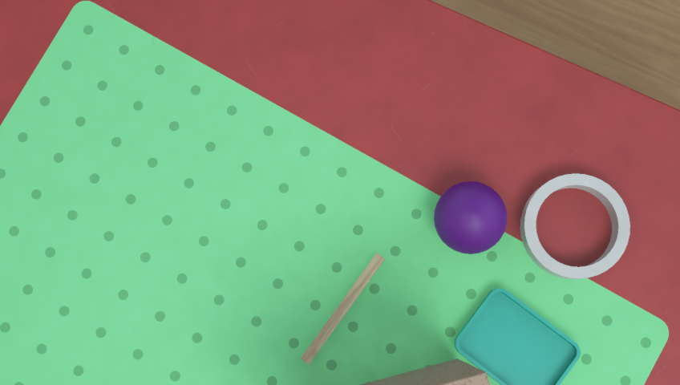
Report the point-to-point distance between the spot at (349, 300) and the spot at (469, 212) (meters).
~0.146 m
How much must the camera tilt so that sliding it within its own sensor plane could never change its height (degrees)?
~7°
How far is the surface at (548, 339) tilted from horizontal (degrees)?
~0°
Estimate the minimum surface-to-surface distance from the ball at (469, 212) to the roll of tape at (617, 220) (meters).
~0.019 m
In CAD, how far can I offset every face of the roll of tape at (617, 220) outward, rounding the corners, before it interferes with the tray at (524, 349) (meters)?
~0.038 m
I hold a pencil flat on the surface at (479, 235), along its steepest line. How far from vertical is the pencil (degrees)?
~55°
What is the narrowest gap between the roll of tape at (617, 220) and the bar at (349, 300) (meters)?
~0.131 m
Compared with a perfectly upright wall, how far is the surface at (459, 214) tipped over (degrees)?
~67°
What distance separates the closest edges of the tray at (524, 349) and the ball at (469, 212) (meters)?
~0.039 m
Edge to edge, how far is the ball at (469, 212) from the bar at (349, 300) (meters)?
~0.057 m
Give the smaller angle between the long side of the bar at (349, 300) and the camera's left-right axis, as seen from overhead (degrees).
~54°
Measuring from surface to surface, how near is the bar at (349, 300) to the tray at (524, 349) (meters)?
~0.096 m
